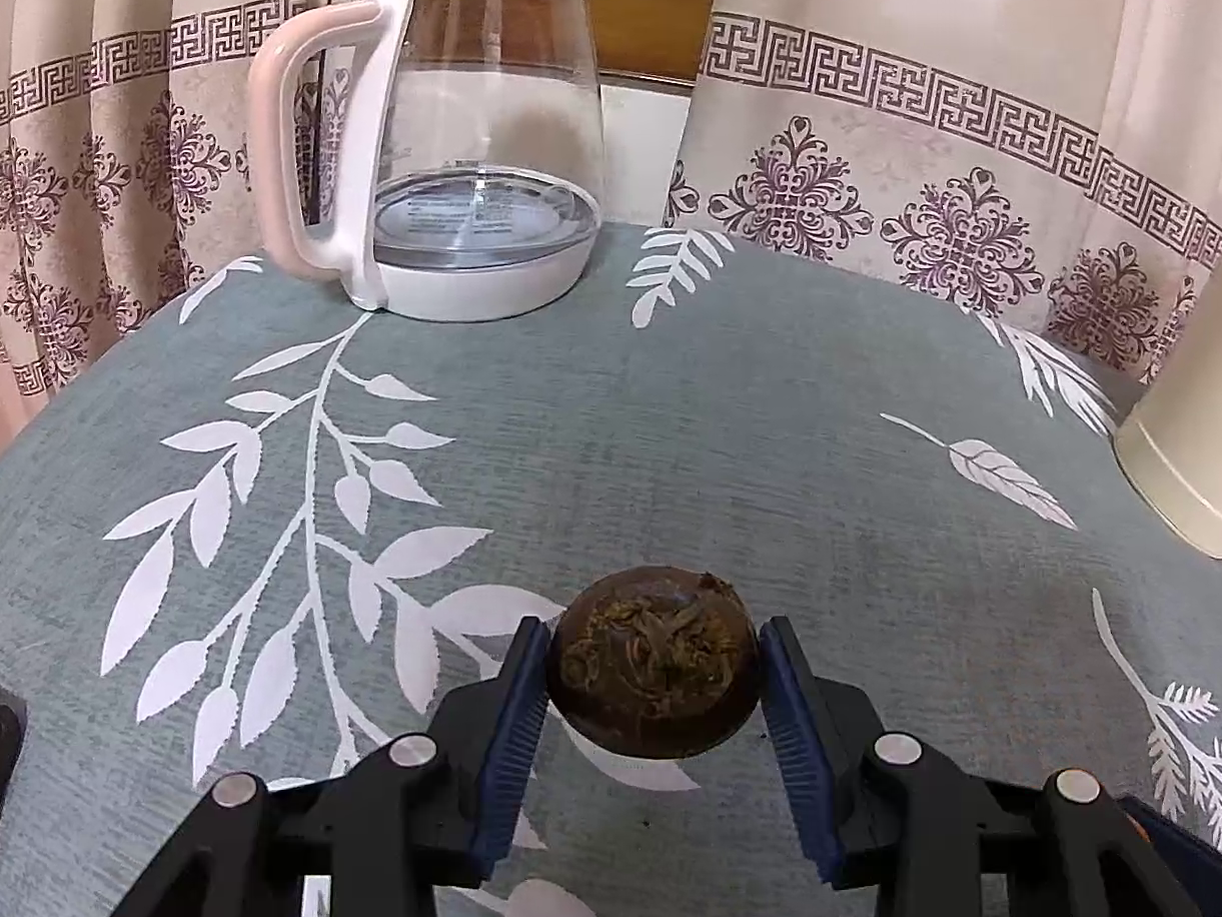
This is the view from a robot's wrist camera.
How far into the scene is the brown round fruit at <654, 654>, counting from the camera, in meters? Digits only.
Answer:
0.107
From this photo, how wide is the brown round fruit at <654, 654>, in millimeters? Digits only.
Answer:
40
